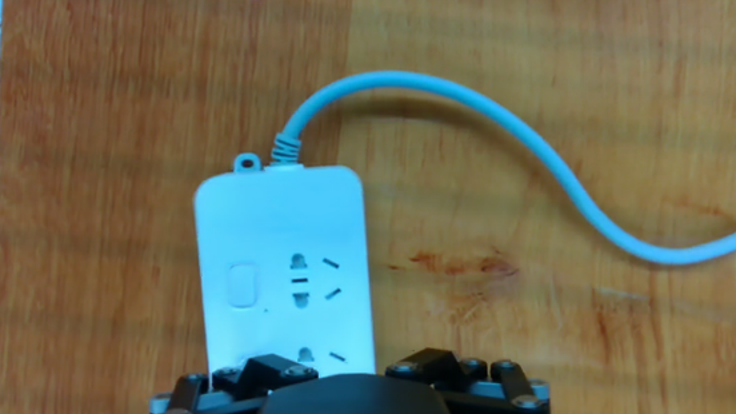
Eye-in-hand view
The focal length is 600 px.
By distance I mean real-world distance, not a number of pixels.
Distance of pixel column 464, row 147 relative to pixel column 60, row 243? 20.2 centimetres
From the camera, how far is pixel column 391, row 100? 28.8 centimetres
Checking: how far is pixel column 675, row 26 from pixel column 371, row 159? 15.5 centimetres
